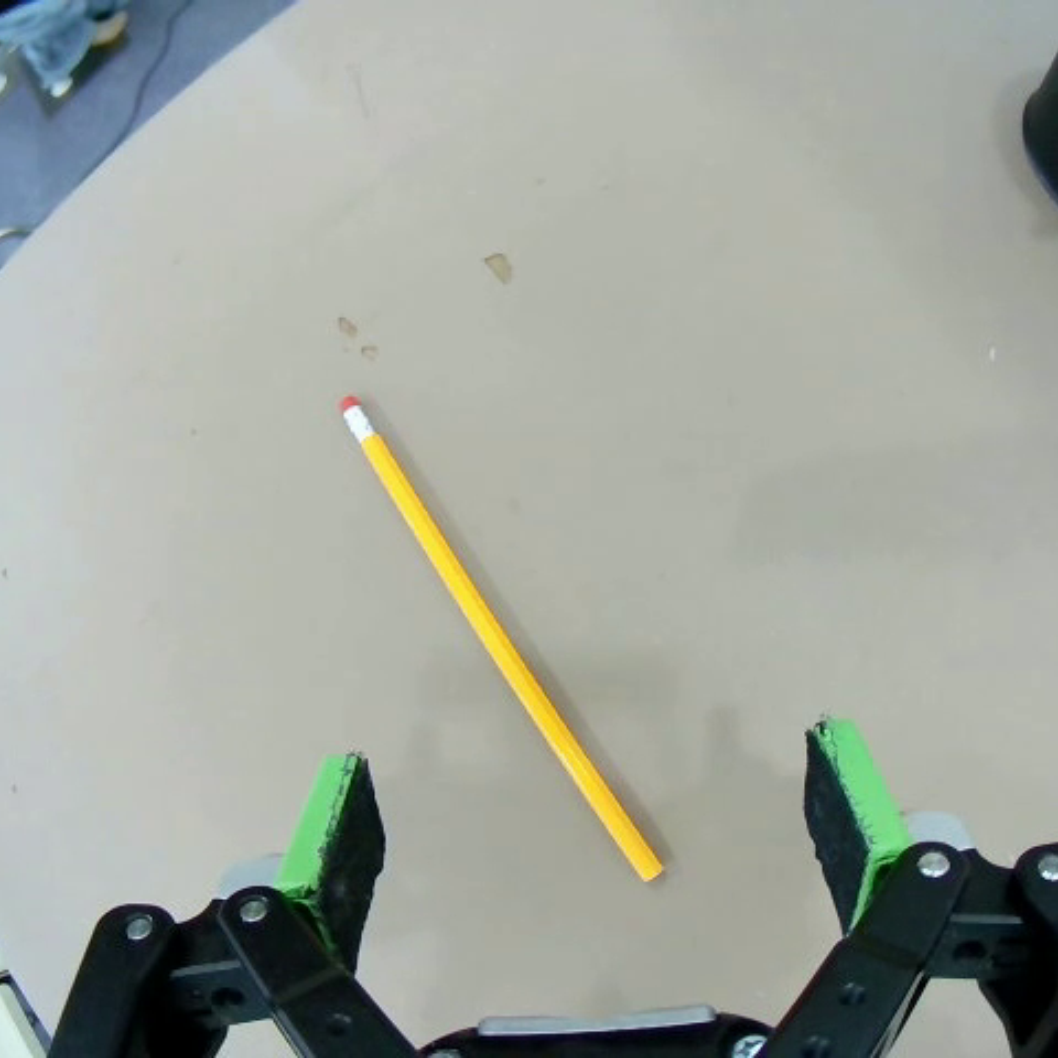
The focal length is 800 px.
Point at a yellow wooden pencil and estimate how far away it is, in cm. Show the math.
Pixel: (501, 640)
Opposite edges: (342, 403), (654, 879)
Size in the image = sqrt((654 - 342)**2 + (879 - 403)**2) = 569 px
Physical size ~ 18.5 cm
Depth = focal length * physical size / size in the image = 800 * 18.5 / 569 = 26.0 cm
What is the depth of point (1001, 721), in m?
0.222
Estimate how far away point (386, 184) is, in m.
0.275
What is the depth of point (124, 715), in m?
0.271
